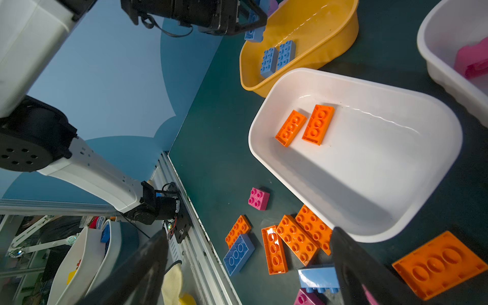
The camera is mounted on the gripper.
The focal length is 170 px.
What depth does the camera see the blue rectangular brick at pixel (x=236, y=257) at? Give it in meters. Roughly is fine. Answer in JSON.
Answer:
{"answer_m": 0.32}
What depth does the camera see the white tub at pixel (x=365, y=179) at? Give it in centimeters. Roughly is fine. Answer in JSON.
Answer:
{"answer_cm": 24}
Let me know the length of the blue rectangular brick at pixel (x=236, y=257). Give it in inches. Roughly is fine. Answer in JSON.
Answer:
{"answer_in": 3}
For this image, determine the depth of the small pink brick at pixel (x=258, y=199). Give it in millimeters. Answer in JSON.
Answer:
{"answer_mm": 331}
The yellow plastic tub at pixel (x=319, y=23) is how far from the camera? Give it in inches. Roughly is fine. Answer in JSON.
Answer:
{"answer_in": 15}
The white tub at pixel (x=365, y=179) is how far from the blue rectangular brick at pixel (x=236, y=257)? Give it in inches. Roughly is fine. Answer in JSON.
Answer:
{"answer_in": 10}
